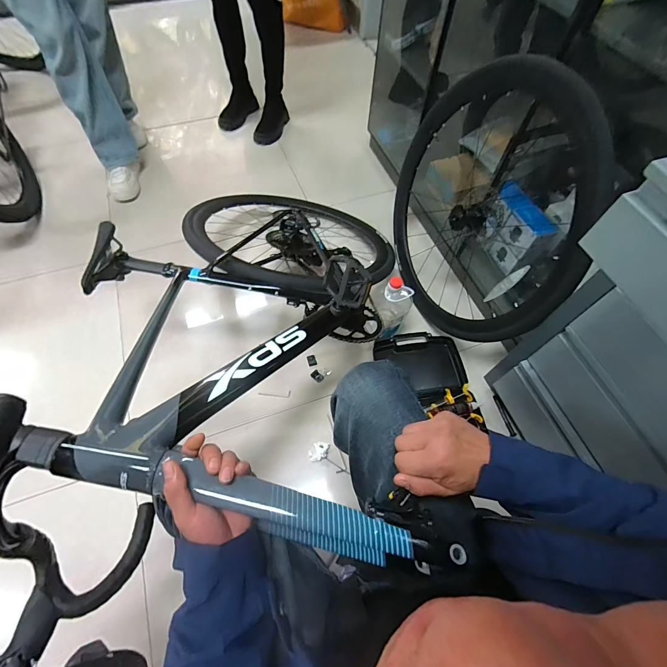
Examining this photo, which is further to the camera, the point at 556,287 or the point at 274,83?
the point at 274,83

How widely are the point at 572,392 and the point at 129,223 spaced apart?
4.994 ft

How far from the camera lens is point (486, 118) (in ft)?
3.391

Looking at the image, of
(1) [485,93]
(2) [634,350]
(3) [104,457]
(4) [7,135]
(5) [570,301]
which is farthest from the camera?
(4) [7,135]

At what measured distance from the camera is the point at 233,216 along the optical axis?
1.185 metres

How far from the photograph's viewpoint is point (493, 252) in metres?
1.141

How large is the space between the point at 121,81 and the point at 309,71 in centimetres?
119.4

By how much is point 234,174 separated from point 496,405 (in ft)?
4.670

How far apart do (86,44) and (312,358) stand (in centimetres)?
127.7

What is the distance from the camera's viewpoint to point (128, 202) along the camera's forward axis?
1.367m

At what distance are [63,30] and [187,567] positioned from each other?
153.8 cm

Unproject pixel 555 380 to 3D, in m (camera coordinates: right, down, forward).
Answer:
(0.507, 0.109, 0.797)

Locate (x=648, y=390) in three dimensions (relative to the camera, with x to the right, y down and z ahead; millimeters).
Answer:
(536, 99, 597)

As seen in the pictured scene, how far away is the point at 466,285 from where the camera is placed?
45.30 inches

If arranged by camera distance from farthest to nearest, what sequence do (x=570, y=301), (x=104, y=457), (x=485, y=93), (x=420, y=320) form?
(x=420, y=320) → (x=485, y=93) → (x=570, y=301) → (x=104, y=457)

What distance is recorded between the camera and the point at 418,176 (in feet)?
4.140

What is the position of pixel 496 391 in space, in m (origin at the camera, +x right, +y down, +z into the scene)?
(0.470, 0.169, 1.005)

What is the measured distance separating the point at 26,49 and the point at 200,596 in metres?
2.428

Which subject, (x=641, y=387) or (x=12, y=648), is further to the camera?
(x=641, y=387)

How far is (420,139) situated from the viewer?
1.030 m

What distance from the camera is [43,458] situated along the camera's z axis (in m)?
0.413

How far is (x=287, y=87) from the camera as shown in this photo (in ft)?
7.429
